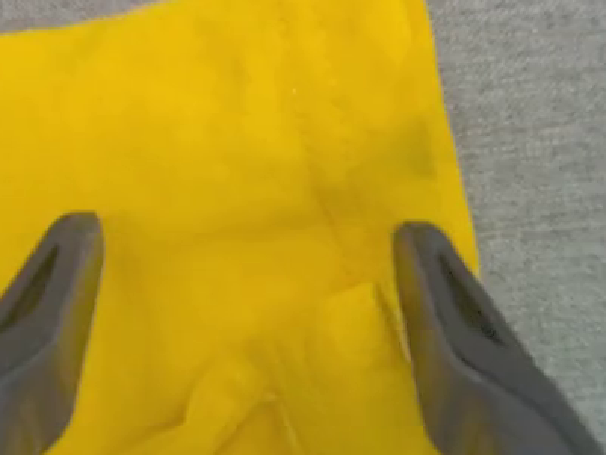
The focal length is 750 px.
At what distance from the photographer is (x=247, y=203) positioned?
0.11 metres

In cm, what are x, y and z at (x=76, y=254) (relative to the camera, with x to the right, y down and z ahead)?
(-2.9, 0.4, 9.5)

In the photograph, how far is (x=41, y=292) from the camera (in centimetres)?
9.0

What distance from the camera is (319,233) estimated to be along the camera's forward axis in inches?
4.42

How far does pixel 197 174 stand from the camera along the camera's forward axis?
109 millimetres

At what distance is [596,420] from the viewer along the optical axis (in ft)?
0.38

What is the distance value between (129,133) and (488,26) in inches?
2.28

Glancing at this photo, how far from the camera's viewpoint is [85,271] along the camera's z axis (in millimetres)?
95

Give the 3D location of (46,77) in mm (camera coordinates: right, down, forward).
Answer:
(-40, -23, 112)

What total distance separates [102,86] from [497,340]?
0.07 m

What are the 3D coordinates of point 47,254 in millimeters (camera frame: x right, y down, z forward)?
(-33, 4, 95)

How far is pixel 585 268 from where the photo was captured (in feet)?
0.38

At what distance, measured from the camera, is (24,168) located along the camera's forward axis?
0.11 meters

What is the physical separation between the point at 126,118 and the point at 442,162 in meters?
0.05

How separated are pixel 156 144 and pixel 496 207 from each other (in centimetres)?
5.2

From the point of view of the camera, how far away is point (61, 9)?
0.13 m
